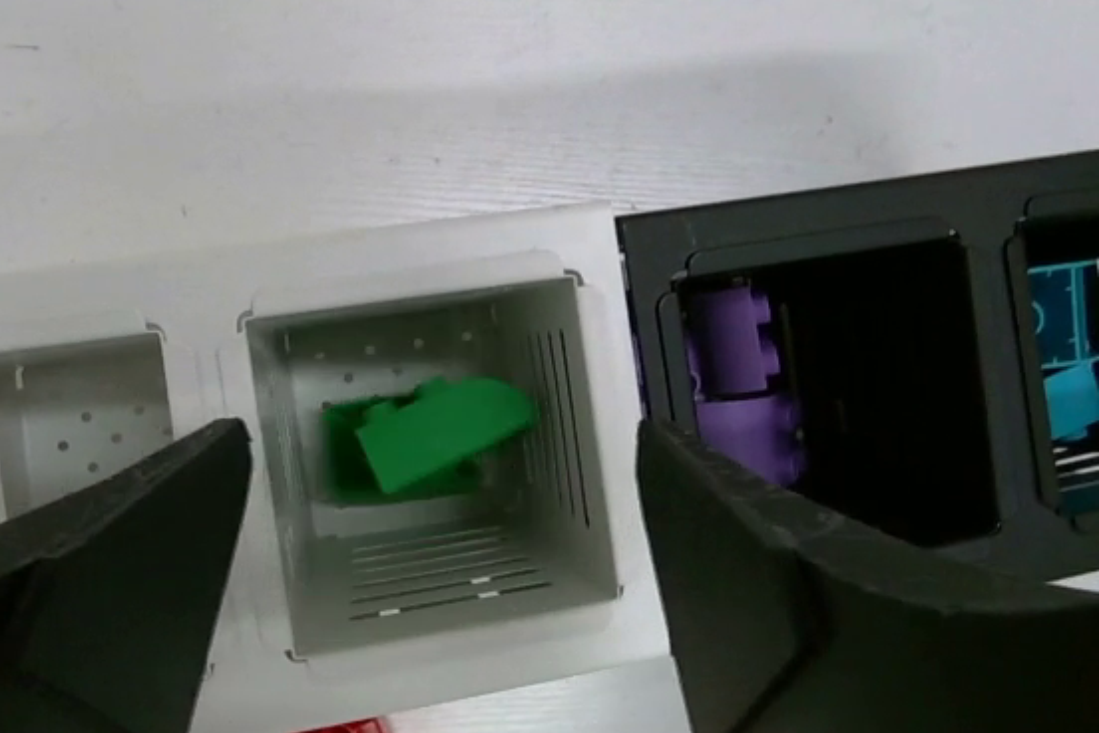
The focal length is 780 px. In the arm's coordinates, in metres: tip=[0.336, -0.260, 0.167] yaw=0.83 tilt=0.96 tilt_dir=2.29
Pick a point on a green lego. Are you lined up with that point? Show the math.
Green lego: pixel (419, 439)
Spot straight below the gripper: (406, 424)
Error right in the picture ≈ 0.004 m
Error up in the picture ≈ -0.004 m
Picture right, in the arm's axes = (cos(yaw), sin(yaw)) = (cos(0.83), sin(0.83)) = (0.675, 0.738)
Picture up, in the arm's axes = (-sin(yaw), cos(yaw)) = (-0.738, 0.675)
Move = error right × picture right + error up × picture up = 0.004 × (0.675, 0.738) + (-0.004) × (-0.738, 0.675) = (0.006, 0.000) m
New position = tip + move = (0.336, -0.260) + (0.006, 0.000) = (0.342, -0.260) m
Length of the move = √(0.006² + 0.000²) = 0.006 m
Lined up (within 0.02 m)? 0.006 < 0.02, so yes
